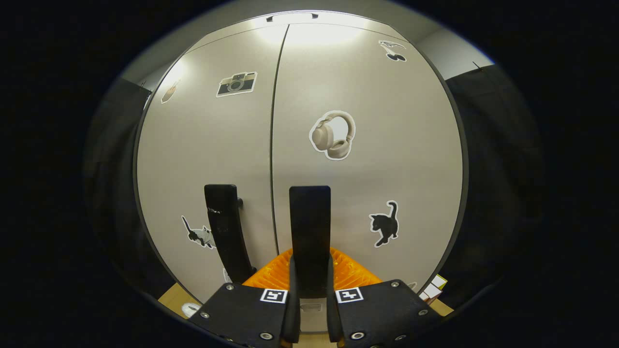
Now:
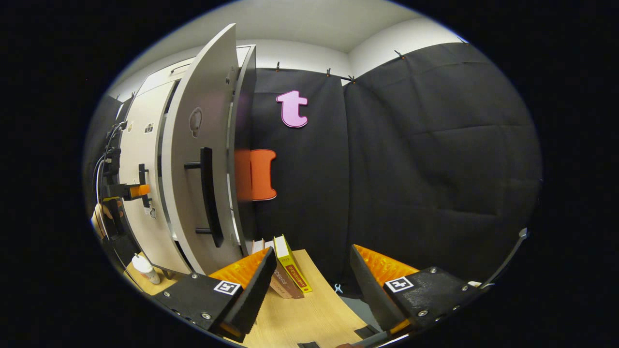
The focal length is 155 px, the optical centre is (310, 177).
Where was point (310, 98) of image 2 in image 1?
hidden
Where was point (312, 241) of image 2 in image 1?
hidden
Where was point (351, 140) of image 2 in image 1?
hidden
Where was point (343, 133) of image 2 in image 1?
hidden
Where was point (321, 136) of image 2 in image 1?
hidden
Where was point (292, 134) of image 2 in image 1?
hidden
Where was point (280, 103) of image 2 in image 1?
hidden
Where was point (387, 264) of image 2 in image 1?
on the gripper
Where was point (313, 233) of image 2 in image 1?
hidden
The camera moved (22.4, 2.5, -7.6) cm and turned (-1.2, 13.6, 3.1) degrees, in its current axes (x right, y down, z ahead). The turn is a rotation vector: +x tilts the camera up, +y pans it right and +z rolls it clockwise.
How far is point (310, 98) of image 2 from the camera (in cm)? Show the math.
Match in image 1: hidden, so can't triangulate
Depth ≈ 91.9 cm
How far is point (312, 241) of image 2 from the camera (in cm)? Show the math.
Match in image 1: hidden, so can't triangulate
Depth ≈ 97.4 cm
